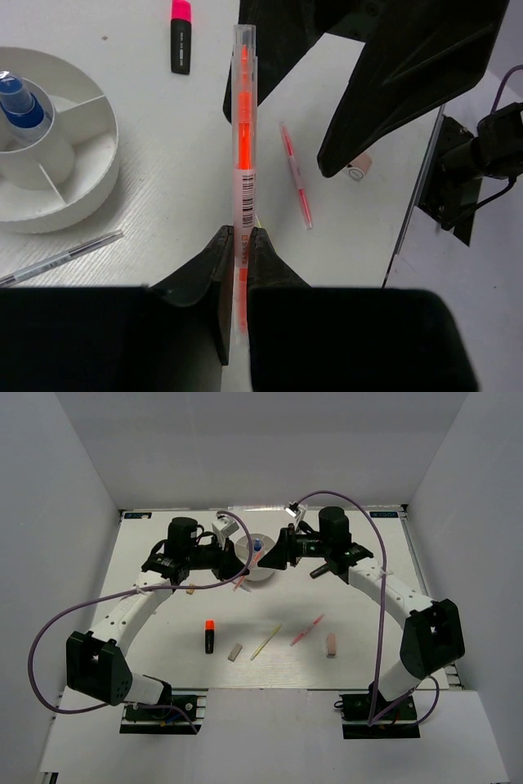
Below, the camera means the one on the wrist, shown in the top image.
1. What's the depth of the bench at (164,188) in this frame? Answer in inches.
14.6 inches.
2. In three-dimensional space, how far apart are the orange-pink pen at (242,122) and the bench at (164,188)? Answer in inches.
10.5 inches.
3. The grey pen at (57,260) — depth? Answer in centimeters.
31.1 centimeters.
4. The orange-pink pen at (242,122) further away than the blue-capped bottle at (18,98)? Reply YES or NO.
NO.
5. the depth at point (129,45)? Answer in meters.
0.401 meters.
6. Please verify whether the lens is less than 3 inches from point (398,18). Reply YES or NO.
NO.
